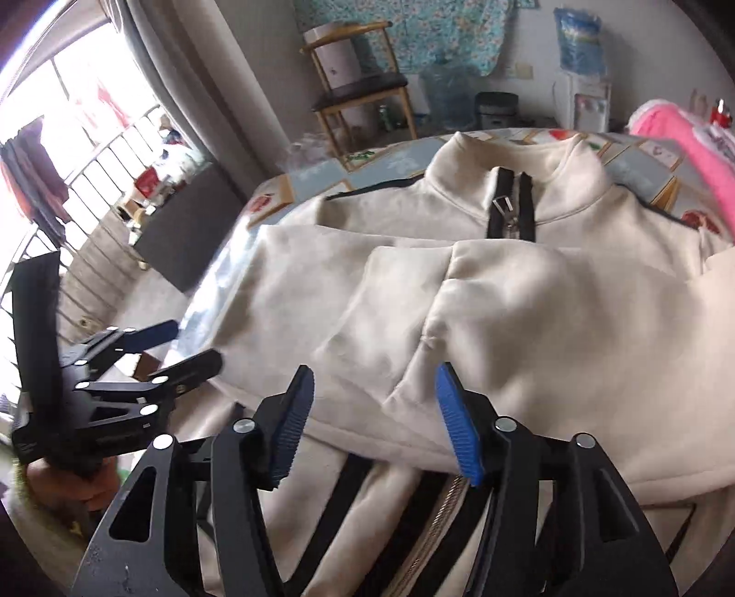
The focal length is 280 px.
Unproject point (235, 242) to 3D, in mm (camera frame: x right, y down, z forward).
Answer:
(-184, -77, 333)

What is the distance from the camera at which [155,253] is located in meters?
1.038

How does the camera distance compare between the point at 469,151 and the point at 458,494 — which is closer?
the point at 458,494

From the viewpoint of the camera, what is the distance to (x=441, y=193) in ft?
0.838

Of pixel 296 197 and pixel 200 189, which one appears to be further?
pixel 200 189

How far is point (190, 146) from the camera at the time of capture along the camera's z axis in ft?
3.369

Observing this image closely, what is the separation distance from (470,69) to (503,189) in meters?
1.499

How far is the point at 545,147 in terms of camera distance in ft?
0.834

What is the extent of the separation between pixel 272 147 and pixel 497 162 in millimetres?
1455

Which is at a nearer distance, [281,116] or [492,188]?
[492,188]

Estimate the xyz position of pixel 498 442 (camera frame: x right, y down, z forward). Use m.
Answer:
(0.034, 0.039, 0.067)

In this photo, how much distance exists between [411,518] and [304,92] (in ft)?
6.230

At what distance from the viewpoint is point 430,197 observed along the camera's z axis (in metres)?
0.261

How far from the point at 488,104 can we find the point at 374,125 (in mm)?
702

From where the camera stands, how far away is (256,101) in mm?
1087

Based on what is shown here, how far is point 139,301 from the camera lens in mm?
1349

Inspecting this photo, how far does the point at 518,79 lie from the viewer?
3.430 feet
